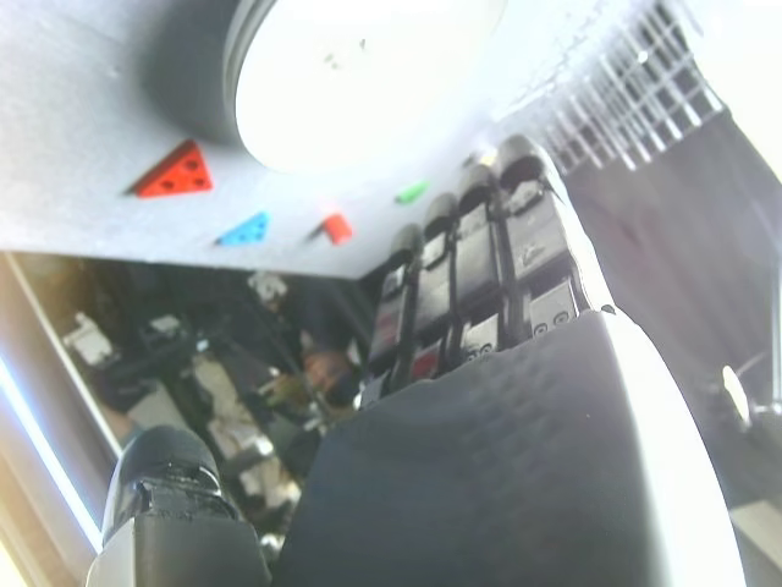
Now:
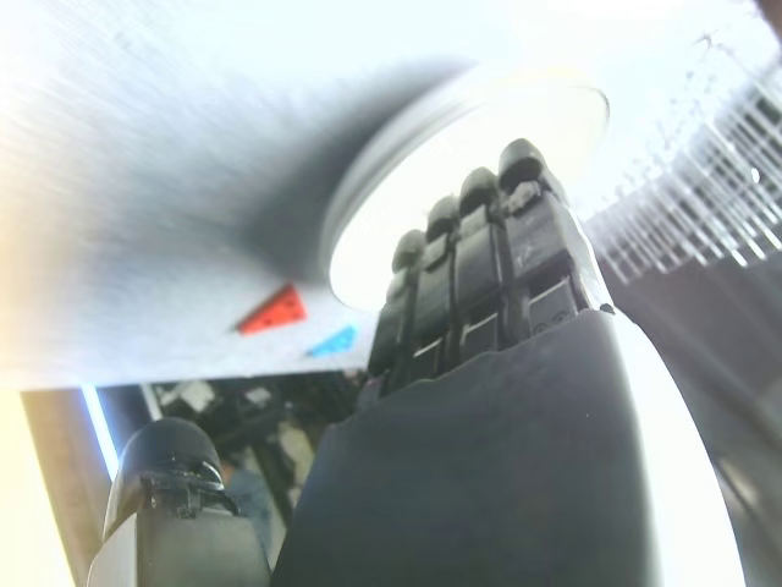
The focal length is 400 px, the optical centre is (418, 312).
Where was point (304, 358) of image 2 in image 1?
[213, 248]
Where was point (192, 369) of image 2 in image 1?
[83, 240]
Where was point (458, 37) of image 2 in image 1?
out of view
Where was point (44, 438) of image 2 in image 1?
out of view
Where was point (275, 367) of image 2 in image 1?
[181, 254]
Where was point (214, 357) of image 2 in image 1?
[109, 228]
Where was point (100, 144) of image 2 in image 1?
out of view
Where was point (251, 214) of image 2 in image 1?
[142, 31]
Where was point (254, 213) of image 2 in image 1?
[147, 30]
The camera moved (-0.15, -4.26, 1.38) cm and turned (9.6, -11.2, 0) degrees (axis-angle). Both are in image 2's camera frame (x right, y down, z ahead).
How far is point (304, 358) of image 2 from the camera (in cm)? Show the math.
Same point in image 1: (213, 248)
Lens distortion: small
With the camera's turn undone = (213, 248) rotated by (-9.6, 11.2, 0) degrees = (306, 318)
Disparity in y = 318 - 358 = -40 px
Pixels from centre = 318 - 312 = 6 px
Depth = (focal length * move down - pixels from centre * move ahead) / disparity = (400 * (-4.26) - 6 * 1.38) / (-40) = (-1704 - 8.28) / (-40) = -1712.28 / (-40) = 42.8 cm
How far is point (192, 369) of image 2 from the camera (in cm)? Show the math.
Same point in image 1: (83, 240)
Lens distortion: small
With the camera's turn undone = (83, 240) rotated by (-9.6, 11.2, 0) degrees = (202, 313)
Disparity in y = 313 - 369 = -56 px
Pixels from centre = 313 - 312 = 1 px
Depth = (focal length * move down - pixels from centre * move ahead) / disparity = (400 * (-4.26) - 1 * 1.38) / (-56) = (-1704 - 1.38) / (-56) = -1705.38 / (-56) = 30.5 cm
